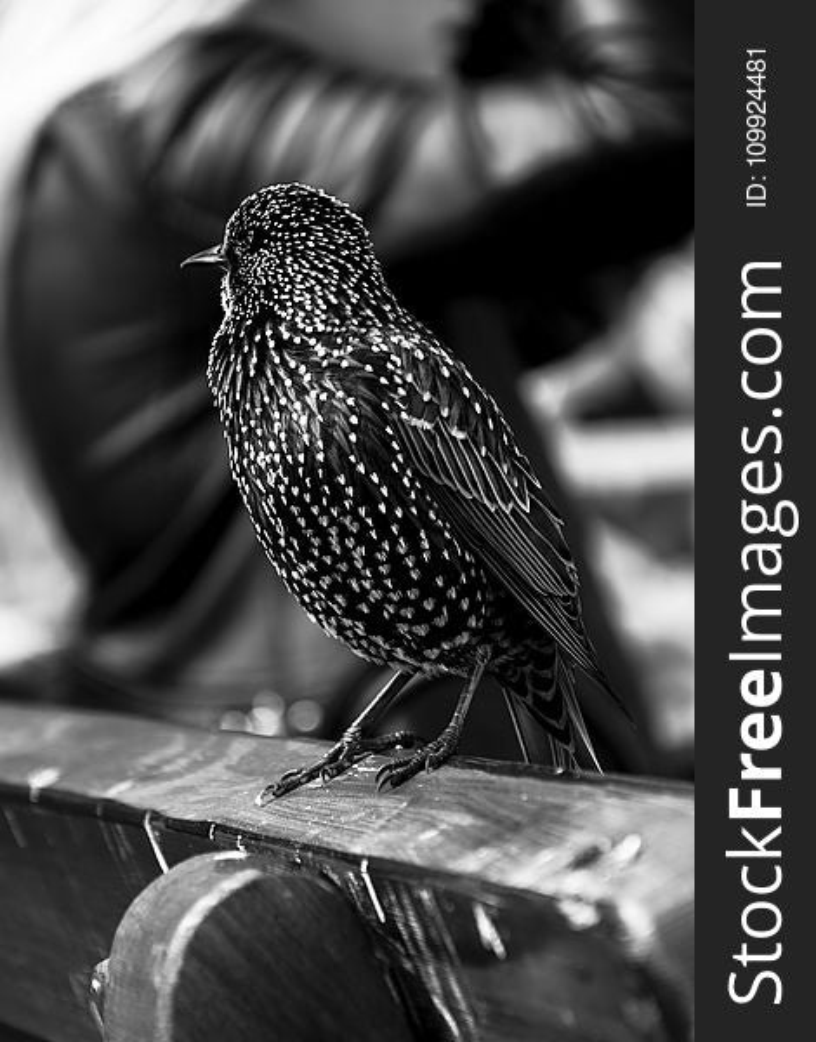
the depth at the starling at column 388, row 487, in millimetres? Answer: The starling at column 388, row 487 sits about 729 millimetres away.
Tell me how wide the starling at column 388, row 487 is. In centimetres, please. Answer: Just about 8 centimetres.
